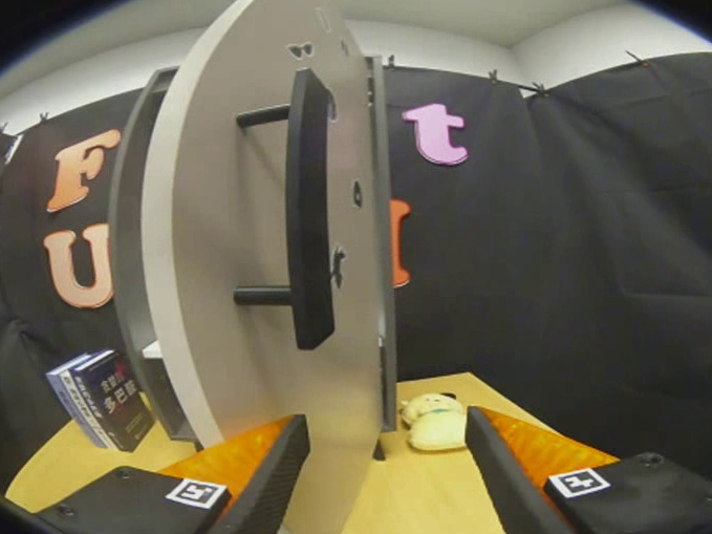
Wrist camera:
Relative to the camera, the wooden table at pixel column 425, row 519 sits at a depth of 388 mm.
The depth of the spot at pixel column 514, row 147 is 1062 mm.
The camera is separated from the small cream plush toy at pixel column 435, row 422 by 607 mm.
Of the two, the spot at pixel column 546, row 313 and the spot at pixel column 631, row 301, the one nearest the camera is the spot at pixel column 631, row 301.
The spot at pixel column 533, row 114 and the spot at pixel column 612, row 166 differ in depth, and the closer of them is the spot at pixel column 612, row 166.
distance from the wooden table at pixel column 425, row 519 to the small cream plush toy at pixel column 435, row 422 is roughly 246 mm
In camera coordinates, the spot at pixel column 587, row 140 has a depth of 929 mm.
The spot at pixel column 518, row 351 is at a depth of 1033 mm.
